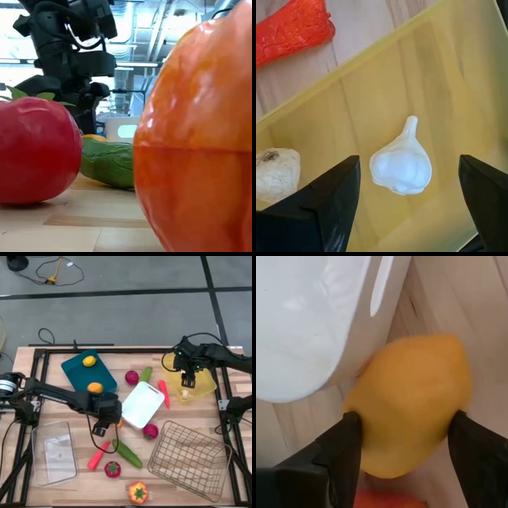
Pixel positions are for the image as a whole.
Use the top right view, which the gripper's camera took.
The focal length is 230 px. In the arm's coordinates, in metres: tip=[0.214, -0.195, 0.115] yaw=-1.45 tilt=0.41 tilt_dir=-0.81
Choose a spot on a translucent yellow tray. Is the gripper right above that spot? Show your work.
Translucent yellow tray: at (469, 91)
Where the gripper would land: (357, 131)
Offset right in the picture ≈ 0.126 m
Offset up in the picture ≈ 0.040 m
Picture right, in the arm's axes = (cos(yaw), sin(yaw)) = (cos(-1.45), sin(-1.45)) = (0.121, -0.993)
Picture up, in the arm's axes = (-sin(yaw), cos(yaw)) = (0.993, 0.121)
Move = offset right × picture right + offset up × picture up = 0.126 × (0.121, -0.993) + 0.040 × (0.993, 0.121) = (0.055, -0.120) m
Goal = tip + move = (0.214, -0.195) + (0.055, -0.120) = (0.269, -0.315) m
Distance to move = √(0.055² + (-0.120)²) = 0.132 m
Lined up (within 0.02 m)? 0.132 ≥ 0.02, so no
